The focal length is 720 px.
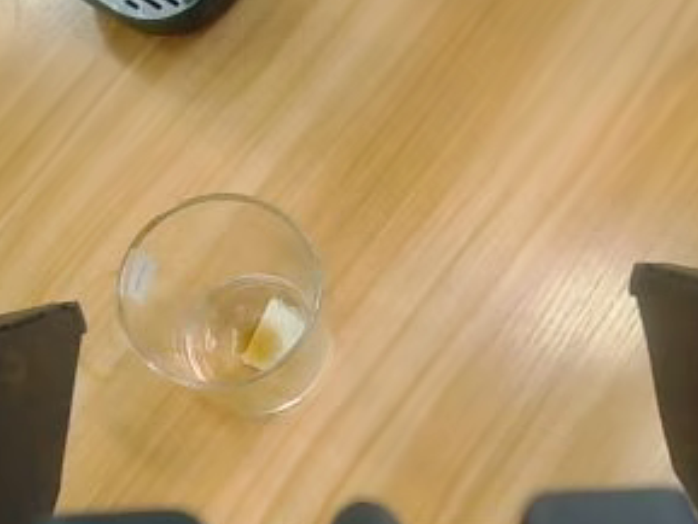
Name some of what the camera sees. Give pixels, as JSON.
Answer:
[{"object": "glass", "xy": [223, 298]}]

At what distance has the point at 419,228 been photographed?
1.131 feet

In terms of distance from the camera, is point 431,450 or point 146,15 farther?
point 146,15

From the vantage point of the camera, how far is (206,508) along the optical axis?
1.000 feet

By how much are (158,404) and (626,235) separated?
0.230 meters

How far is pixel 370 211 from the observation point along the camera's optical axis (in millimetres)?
349

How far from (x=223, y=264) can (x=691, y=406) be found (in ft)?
0.814

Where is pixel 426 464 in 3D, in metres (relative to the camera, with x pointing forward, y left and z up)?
(0.306, -0.034, -0.089)

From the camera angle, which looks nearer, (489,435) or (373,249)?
(489,435)

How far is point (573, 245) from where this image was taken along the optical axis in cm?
33.8

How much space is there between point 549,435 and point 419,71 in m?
0.190

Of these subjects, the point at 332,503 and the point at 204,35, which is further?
the point at 204,35

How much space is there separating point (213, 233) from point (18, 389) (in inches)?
7.44

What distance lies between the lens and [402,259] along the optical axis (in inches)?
13.39

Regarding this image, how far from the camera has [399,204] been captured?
0.350m

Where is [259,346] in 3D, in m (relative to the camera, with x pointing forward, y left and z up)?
(0.327, 0.041, -0.039)

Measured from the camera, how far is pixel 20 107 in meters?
0.378

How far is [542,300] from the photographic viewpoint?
32.9 centimetres
